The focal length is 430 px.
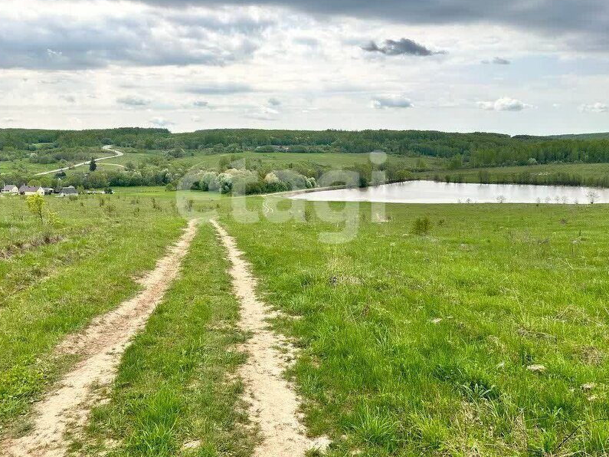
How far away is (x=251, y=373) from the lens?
25.7ft

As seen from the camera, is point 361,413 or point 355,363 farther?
point 355,363

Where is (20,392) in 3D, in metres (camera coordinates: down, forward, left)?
(2.77, 7.11, 4.82)

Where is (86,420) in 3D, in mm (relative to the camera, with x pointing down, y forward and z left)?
(2818, 6207, 3194)

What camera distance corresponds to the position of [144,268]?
17928 millimetres

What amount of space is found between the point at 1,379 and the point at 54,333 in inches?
92.7

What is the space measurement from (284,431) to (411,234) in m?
28.4

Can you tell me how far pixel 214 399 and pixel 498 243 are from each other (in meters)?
24.7

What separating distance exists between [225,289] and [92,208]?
156 feet

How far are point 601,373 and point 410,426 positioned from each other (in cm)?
334

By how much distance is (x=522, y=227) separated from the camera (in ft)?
149

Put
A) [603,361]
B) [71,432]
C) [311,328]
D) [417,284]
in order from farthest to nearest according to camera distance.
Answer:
[417,284] → [311,328] → [603,361] → [71,432]

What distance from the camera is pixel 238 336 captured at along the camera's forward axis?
9681 millimetres

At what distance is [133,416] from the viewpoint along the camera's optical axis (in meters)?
6.20

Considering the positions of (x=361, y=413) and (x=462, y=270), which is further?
(x=462, y=270)

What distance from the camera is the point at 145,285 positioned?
1546 centimetres

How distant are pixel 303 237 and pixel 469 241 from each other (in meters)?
10.7

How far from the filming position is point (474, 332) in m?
9.02

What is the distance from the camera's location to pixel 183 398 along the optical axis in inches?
260

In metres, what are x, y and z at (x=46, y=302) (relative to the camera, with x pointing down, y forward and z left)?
(2.09, 11.85, 7.27)

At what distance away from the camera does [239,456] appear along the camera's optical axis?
544 cm

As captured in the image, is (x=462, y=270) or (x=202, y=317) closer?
(x=202, y=317)

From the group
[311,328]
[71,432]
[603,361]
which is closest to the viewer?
[71,432]
